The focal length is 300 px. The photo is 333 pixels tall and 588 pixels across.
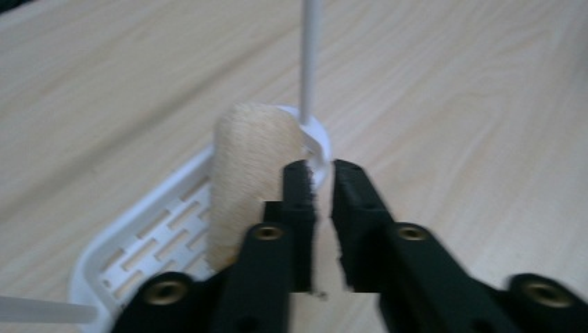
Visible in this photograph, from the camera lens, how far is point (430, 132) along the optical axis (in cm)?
21.5

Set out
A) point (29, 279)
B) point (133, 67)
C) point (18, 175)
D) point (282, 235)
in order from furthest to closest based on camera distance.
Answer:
point (133, 67)
point (18, 175)
point (29, 279)
point (282, 235)

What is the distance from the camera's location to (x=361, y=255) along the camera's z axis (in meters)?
0.080

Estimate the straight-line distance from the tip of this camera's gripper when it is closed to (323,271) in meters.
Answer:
0.076

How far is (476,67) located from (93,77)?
0.308m

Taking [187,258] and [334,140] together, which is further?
[334,140]

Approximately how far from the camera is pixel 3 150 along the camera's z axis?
0.201 meters

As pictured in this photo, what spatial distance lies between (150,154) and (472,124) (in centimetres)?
22.9

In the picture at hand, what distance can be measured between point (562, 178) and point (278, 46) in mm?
229

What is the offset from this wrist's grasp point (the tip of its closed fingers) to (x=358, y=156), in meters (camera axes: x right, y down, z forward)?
(0.034, -0.015, 0.091)

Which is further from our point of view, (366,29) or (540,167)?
(366,29)

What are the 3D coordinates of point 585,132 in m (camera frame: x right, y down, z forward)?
(0.213, -0.025, 0.218)

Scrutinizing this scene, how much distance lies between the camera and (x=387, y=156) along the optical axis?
205 mm

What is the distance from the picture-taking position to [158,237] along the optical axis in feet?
0.571

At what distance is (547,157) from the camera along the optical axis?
207 millimetres

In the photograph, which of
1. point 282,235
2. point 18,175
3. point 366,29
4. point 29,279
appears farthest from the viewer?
point 366,29

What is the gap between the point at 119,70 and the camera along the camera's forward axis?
237mm

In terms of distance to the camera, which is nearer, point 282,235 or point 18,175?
point 282,235

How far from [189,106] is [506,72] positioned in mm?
255

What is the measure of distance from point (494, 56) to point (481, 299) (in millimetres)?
271

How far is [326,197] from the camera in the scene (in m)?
0.189

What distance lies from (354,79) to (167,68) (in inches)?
5.87

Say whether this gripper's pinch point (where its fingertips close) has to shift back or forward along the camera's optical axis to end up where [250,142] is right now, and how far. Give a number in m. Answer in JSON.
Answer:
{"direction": "forward", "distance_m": 0.026}

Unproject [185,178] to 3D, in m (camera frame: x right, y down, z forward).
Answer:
(-0.065, 0.007, 0.180)

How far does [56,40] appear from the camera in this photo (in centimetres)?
25.1

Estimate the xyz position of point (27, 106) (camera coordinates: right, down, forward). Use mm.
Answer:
(-196, -44, 219)

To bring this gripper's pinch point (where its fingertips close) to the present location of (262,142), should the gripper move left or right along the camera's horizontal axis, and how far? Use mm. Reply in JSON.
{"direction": "left", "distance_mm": 24}
